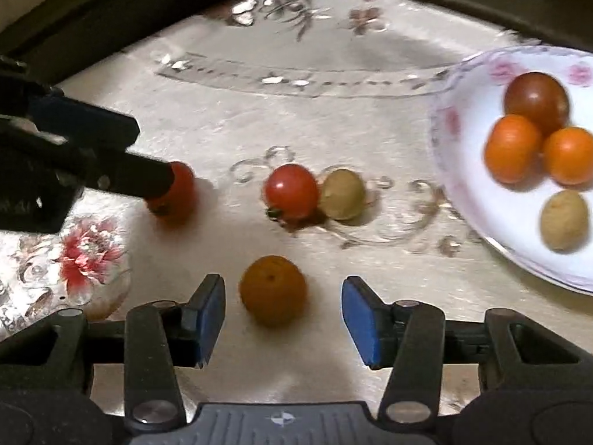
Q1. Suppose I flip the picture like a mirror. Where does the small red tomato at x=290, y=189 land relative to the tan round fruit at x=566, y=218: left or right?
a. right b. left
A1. a

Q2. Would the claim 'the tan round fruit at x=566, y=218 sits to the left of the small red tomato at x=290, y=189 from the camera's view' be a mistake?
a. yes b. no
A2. a

